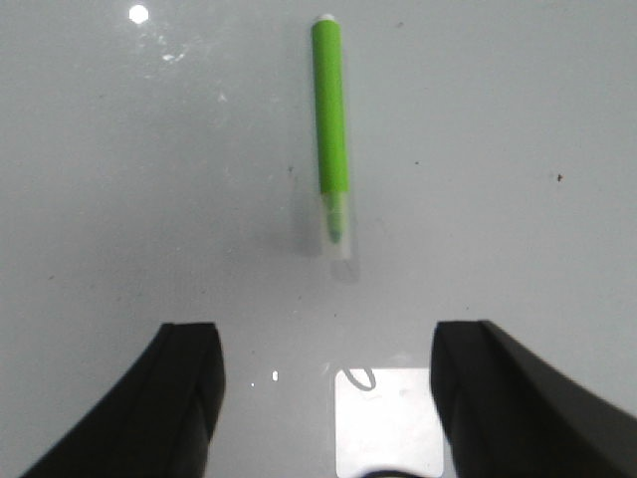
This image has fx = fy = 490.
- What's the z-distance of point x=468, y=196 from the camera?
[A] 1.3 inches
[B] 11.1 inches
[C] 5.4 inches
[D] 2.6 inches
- B
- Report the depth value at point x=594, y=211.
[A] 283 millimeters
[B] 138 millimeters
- A
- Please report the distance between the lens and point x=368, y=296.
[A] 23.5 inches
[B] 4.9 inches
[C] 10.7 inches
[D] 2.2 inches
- C
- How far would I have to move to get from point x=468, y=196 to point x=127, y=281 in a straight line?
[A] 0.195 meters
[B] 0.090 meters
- A
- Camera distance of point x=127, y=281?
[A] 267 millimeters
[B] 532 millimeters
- A
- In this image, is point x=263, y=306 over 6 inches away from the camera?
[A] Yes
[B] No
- A
